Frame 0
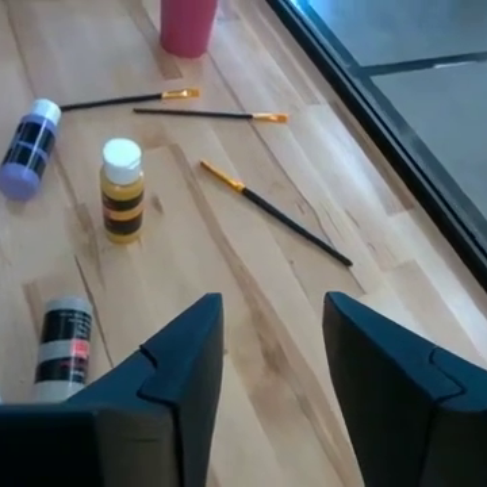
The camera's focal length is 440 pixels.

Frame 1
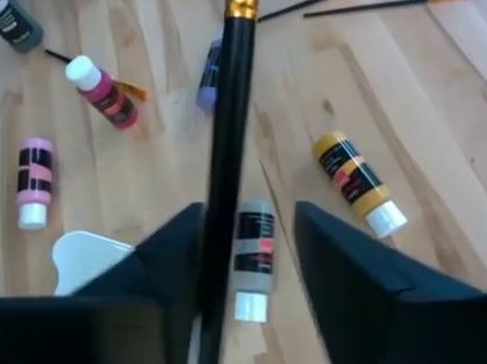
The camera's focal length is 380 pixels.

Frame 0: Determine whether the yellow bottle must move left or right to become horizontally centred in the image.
Right
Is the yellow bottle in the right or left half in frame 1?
Right
